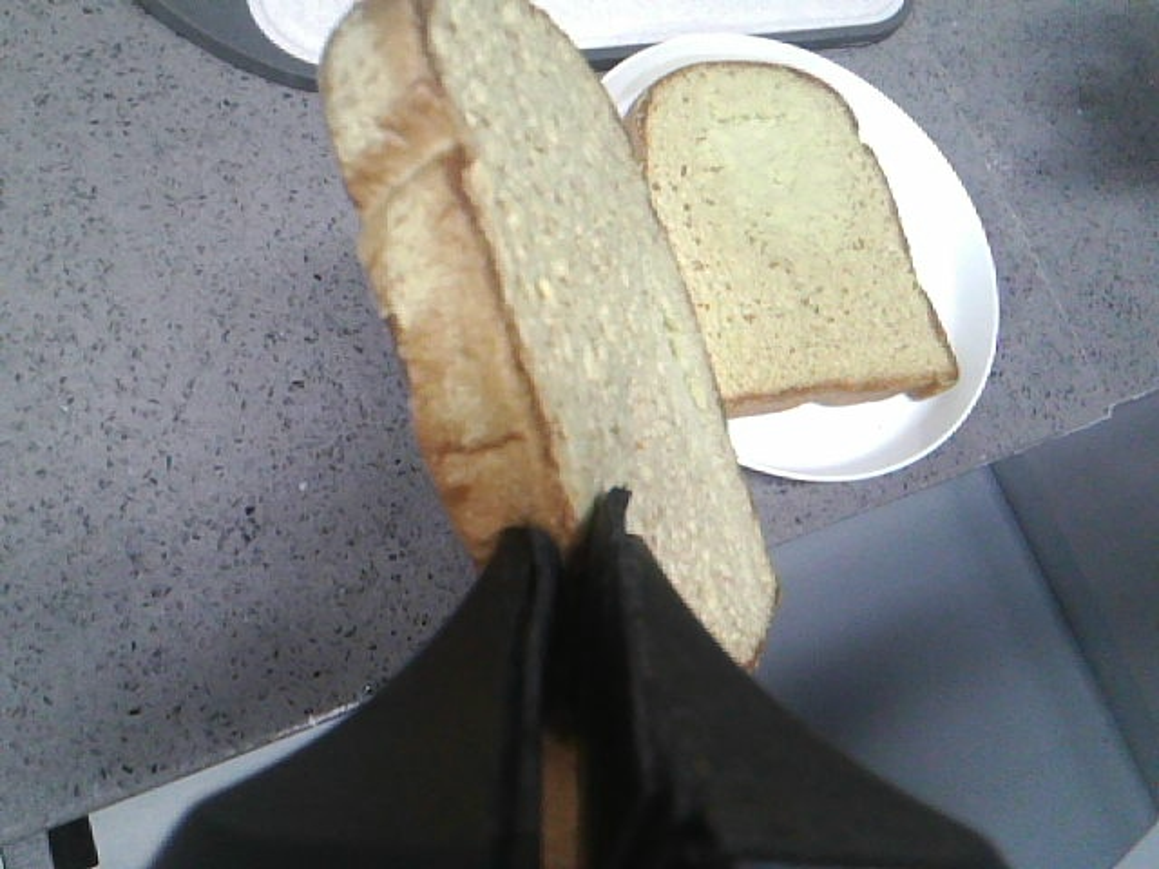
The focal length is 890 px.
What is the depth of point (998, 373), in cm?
36.8
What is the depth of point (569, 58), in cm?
17.4
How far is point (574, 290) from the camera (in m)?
0.143
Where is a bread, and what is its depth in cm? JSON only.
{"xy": [770, 194], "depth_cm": 32.5}
